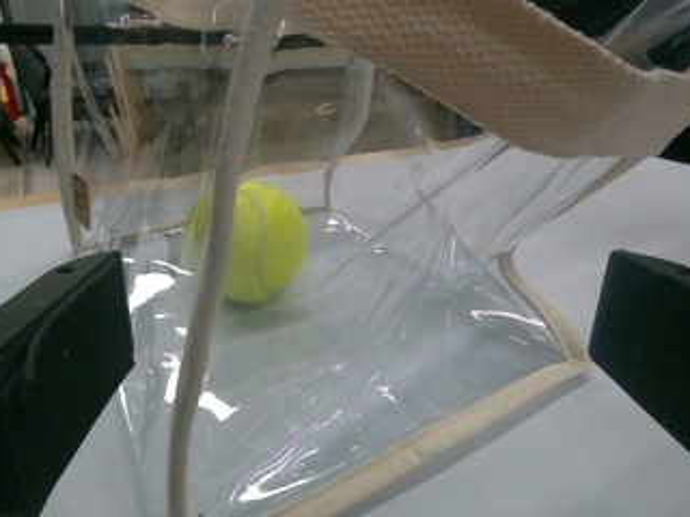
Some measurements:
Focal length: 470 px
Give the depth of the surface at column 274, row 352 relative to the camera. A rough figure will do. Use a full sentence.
The surface at column 274, row 352 is at a depth of 23cm.

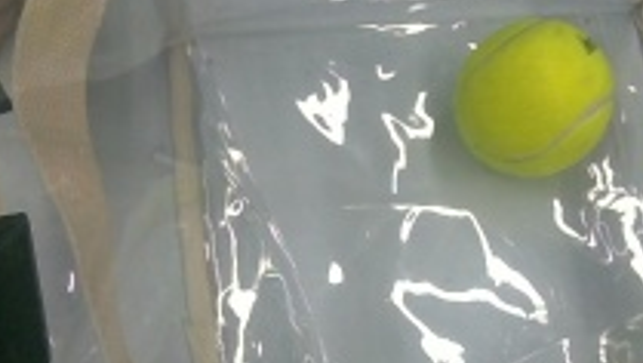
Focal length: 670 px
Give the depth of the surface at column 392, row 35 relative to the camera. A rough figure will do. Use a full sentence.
The surface at column 392, row 35 is at a depth of 35cm.

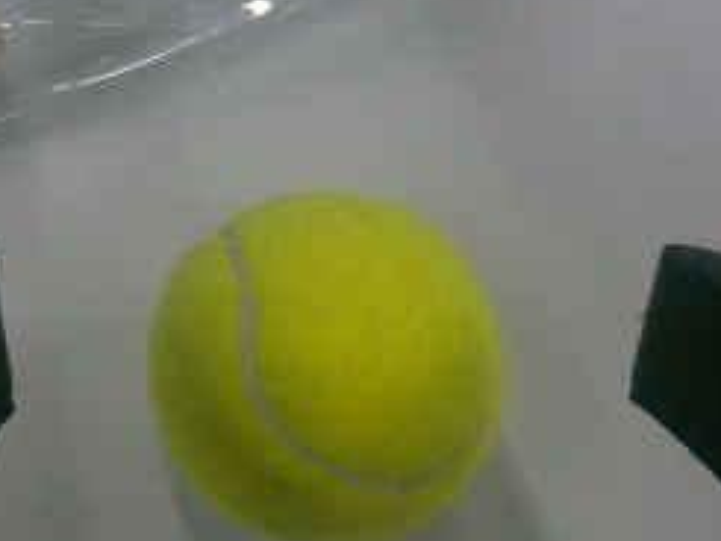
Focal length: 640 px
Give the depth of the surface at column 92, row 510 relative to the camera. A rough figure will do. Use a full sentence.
The surface at column 92, row 510 is at a depth of 14cm.

